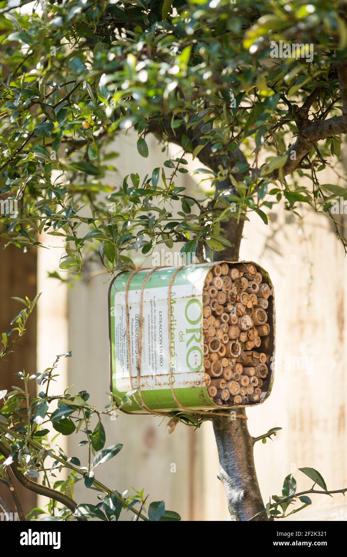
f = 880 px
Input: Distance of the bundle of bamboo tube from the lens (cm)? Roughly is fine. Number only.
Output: 91
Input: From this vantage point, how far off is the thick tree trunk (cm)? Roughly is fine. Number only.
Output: 98
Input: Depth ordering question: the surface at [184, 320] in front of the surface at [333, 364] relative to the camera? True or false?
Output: true
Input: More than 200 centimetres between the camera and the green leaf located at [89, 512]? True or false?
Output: false
